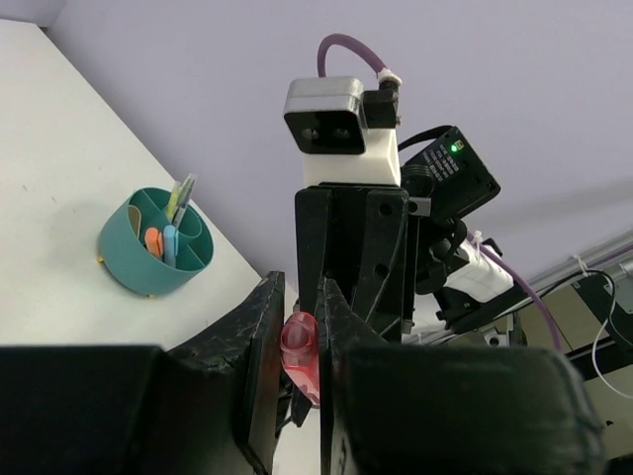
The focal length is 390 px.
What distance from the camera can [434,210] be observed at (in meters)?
0.289

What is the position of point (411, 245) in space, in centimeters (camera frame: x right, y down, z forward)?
(5.7, 0.3, 23.4)

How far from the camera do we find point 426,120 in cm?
70.9

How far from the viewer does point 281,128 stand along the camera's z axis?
2.526 feet

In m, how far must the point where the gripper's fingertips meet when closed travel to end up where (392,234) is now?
0.075

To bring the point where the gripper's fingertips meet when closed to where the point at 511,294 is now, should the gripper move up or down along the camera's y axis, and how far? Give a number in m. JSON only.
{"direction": "down", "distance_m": 0.054}

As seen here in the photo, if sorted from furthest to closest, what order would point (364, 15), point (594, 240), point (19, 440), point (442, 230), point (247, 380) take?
point (594, 240)
point (364, 15)
point (442, 230)
point (247, 380)
point (19, 440)

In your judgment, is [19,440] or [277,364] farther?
[277,364]

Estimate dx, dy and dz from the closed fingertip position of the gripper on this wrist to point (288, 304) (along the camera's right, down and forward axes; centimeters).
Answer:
(-5.7, 12.5, 72.6)

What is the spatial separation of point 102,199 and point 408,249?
22.02 inches

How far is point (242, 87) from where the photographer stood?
0.752m

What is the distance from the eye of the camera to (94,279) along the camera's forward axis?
531mm

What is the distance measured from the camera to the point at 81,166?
623mm

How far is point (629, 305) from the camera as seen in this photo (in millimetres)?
706

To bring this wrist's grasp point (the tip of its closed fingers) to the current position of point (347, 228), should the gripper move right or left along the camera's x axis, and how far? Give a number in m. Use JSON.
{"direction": "right", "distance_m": 0.024}

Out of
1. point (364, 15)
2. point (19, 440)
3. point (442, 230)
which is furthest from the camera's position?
point (364, 15)

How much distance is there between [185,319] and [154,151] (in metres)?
0.405

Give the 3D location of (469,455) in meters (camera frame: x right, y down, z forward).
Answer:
(0.011, 0.016, 0.029)

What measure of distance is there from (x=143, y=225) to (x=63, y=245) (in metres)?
0.105

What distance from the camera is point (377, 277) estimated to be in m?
0.205

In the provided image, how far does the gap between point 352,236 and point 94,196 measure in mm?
538

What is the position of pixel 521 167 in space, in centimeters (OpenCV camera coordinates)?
(37.6, -13.4, 70.6)

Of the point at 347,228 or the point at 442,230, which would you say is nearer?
the point at 347,228

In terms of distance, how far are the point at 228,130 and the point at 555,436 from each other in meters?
0.820

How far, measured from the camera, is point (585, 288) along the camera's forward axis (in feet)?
2.663

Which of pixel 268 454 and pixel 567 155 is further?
pixel 567 155

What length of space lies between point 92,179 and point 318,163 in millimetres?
539
